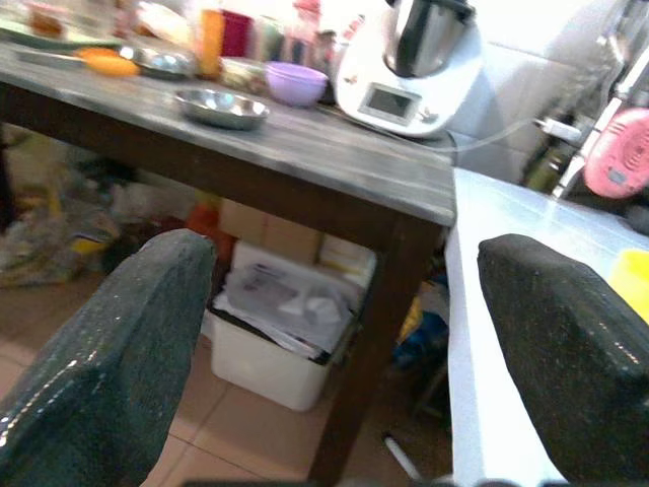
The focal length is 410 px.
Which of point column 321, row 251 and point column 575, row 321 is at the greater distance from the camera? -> point column 321, row 251
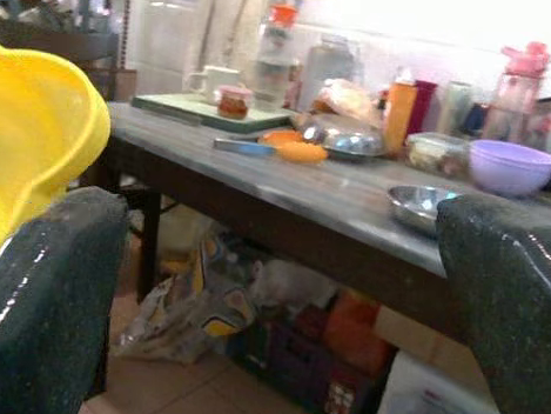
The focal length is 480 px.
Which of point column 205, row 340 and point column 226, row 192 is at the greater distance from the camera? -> point column 205, row 340
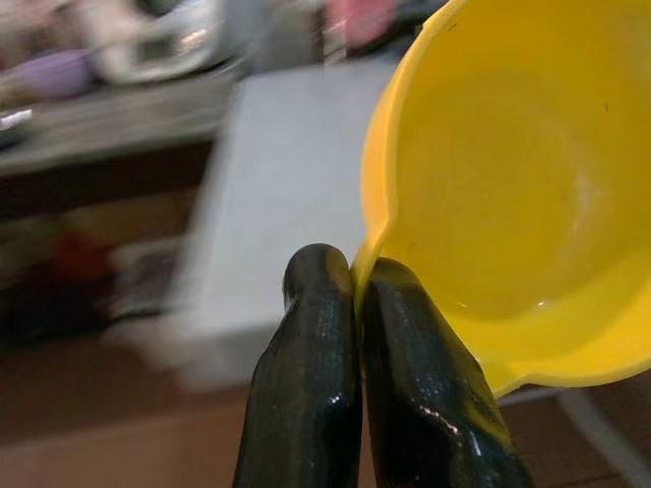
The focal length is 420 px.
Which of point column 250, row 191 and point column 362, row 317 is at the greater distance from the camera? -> point column 250, row 191
